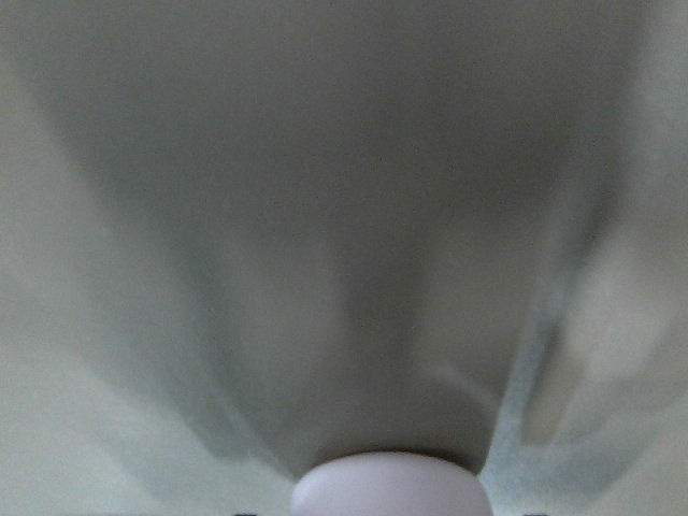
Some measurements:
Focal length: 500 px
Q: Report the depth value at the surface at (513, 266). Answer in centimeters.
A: 8.4 centimeters
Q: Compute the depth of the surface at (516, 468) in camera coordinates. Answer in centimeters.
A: 14.3 centimeters
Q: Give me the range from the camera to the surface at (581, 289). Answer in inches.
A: 3.5 inches
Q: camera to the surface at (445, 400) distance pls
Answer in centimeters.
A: 11.8 centimeters
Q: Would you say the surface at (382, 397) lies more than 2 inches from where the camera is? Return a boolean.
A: true
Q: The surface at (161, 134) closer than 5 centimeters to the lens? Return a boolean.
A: false
